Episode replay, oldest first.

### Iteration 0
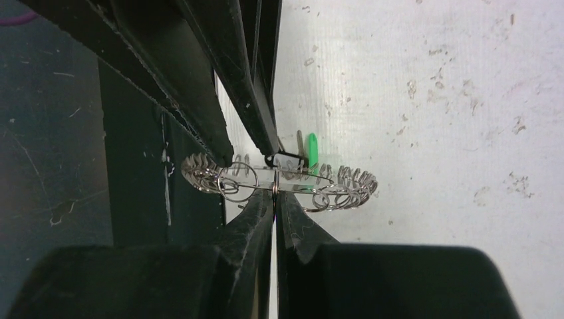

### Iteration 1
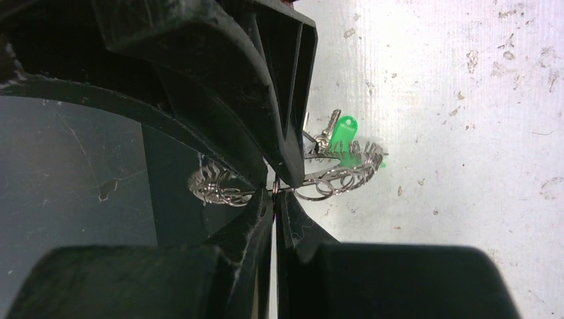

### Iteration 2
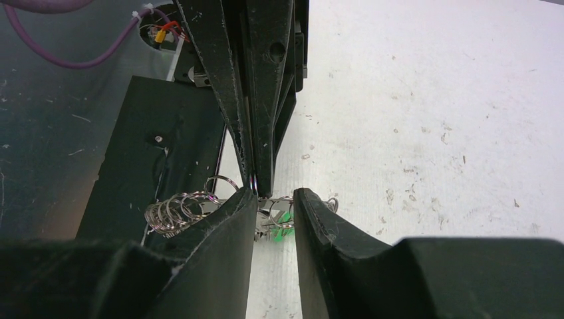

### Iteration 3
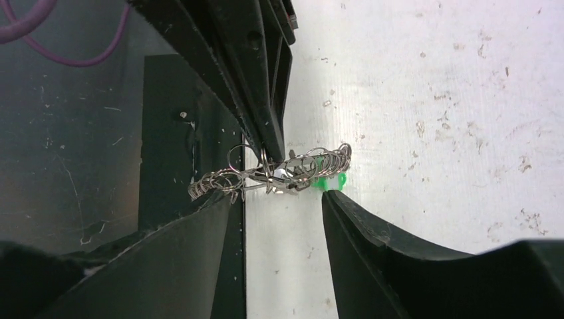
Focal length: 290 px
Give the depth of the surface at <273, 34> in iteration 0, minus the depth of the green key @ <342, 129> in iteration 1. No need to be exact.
-171 mm
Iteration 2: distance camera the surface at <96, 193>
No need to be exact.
329 mm
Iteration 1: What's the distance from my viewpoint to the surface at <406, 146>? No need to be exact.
304 mm
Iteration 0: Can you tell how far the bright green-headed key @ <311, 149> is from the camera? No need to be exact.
336 mm
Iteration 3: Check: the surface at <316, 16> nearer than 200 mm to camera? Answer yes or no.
No
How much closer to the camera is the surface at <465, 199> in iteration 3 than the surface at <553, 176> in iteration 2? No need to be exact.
81 mm
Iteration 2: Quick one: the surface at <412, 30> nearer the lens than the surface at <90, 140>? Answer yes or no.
No
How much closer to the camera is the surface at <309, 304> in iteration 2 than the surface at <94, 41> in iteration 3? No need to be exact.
309 mm
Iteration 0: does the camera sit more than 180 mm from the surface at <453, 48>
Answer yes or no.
Yes
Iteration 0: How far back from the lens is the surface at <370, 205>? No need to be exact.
339 mm
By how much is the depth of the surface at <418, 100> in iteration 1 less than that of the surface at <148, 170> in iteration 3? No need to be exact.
79 mm
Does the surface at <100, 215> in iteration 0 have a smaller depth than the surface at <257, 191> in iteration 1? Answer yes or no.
No
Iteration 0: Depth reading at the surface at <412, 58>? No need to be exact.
332 mm
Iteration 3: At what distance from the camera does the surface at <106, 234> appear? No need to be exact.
365 mm
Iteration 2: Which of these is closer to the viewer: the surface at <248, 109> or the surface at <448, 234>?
The surface at <248, 109>
